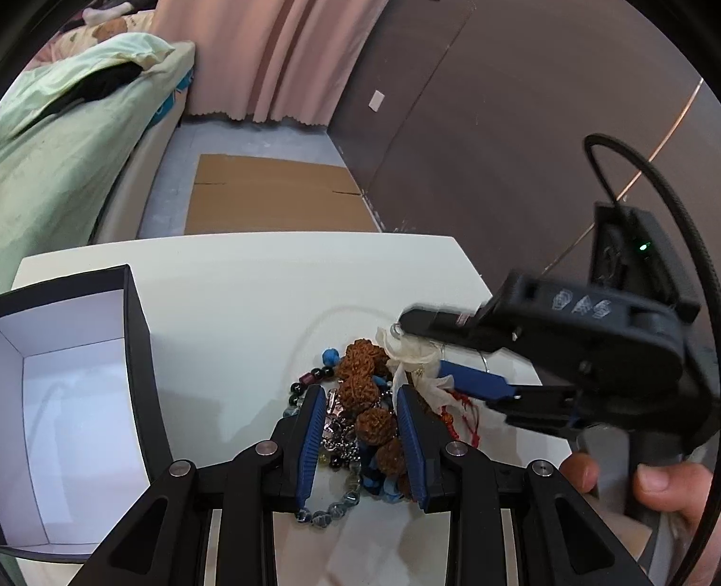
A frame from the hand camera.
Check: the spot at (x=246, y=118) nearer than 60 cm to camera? Nope
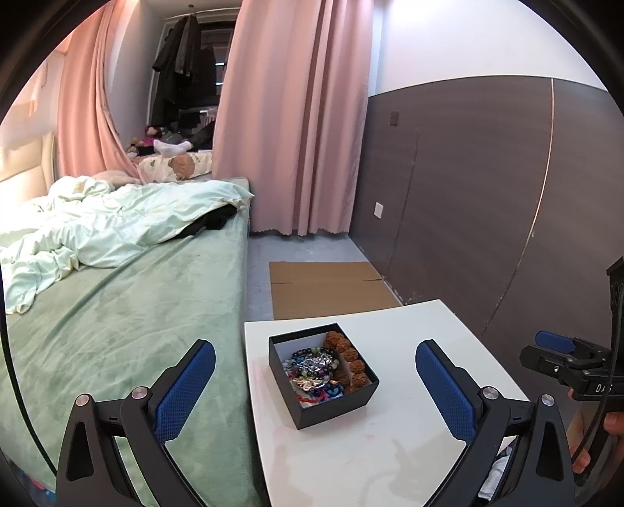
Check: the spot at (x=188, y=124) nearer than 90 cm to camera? Nope
